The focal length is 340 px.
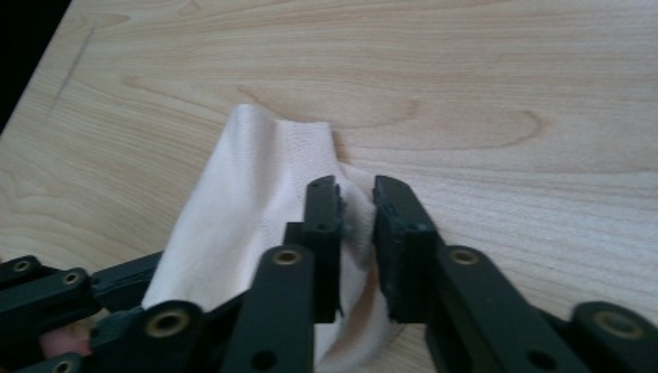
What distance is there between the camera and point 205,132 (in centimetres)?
18.3

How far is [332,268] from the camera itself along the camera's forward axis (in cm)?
7.2

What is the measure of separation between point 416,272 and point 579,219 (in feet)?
0.191

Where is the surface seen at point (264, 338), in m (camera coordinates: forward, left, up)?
(0.049, 0.009, -0.022)

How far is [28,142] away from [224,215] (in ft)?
0.950

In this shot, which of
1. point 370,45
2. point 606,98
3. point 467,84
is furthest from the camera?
point 370,45

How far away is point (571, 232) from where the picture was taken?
3.80 inches

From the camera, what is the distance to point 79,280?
4.97 inches

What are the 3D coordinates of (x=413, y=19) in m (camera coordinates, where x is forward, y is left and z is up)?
(0.142, -0.036, 0.071)

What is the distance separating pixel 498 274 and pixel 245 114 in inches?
3.54

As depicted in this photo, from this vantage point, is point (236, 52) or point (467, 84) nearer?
point (467, 84)

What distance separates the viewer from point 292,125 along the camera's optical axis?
12.3cm

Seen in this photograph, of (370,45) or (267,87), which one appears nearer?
(370,45)

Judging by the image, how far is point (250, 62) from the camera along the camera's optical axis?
0.182 metres

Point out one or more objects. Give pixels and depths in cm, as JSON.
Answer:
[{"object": "sock", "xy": [233, 210], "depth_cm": 10.4}]

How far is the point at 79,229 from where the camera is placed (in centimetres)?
21.1

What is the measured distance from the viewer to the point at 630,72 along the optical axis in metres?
0.101
